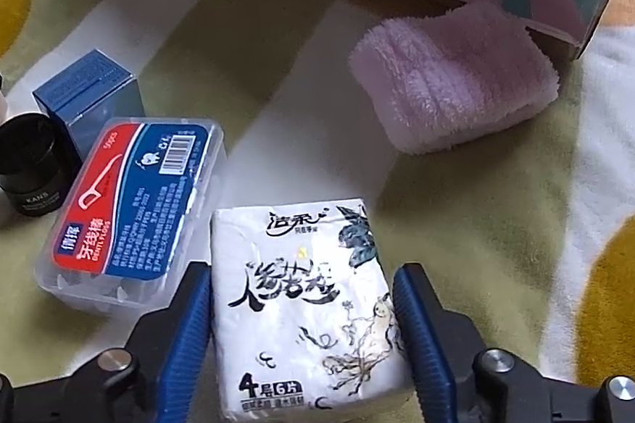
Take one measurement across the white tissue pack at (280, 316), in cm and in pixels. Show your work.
True span ≈ 4.4 cm
Edges: (213, 323), (392, 306)
Apparent span = sqrt((392 - 213)^2 + (323 - 306)^2) = 180 px
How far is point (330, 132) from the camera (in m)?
0.186
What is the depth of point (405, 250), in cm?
15.0
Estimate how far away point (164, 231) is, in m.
0.134
